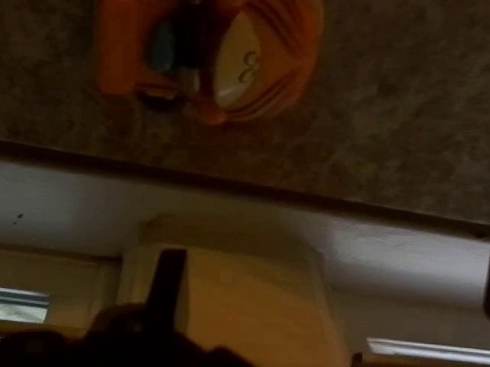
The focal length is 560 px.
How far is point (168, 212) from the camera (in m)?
0.453
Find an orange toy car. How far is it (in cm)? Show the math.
Location: (282, 44)
Edges: (96, 11), (321, 36)
Size in the image = √((321 − 96)² + (36 − 11)²) = 226 px
Real size ≈ 11.0 cm
Depth = focal length × real size / size in the image = 560 × 11.0 / 226 = 27.3 cm
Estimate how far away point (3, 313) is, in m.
0.455
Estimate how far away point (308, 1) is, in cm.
27.2
